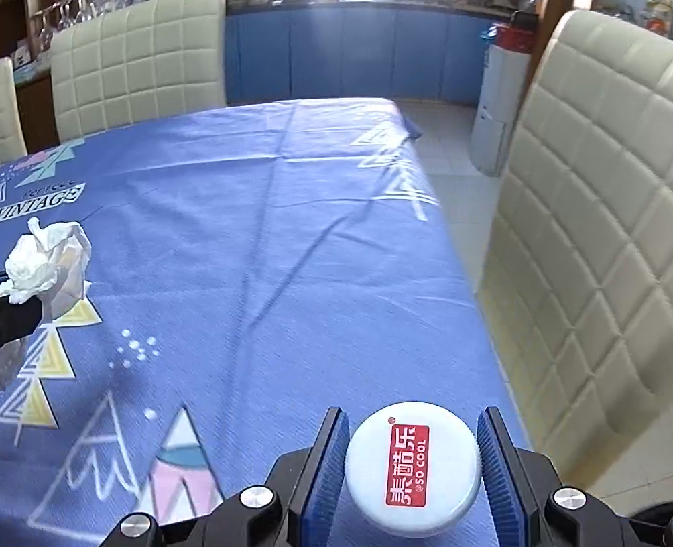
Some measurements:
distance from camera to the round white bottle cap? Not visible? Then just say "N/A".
Close to 0.102 m.
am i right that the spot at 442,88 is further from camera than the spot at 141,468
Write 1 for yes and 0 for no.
1
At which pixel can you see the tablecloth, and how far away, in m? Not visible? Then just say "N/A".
253,214, 0.348 m
